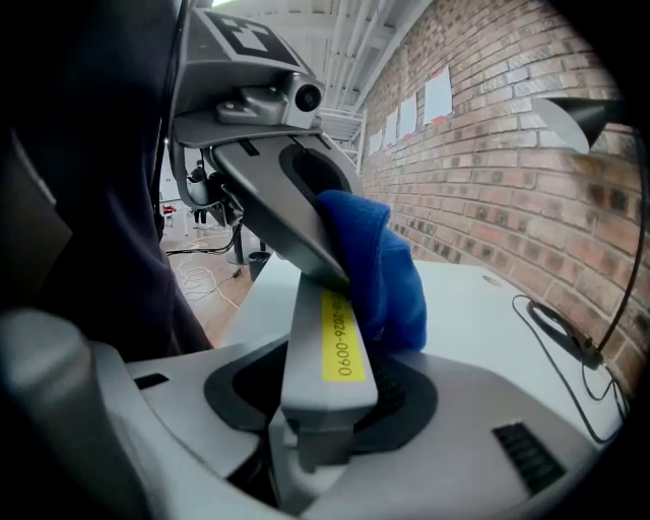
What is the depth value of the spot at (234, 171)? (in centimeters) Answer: Around 7 centimeters.
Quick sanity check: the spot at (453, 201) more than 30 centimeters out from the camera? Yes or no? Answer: yes
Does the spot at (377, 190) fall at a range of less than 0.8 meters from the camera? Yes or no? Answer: no
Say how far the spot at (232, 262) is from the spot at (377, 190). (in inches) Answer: That's roughly 69 inches.
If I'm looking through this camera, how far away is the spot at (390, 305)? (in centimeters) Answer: 10 centimeters from the camera.
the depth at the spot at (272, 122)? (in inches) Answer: I'd estimate 3 inches.
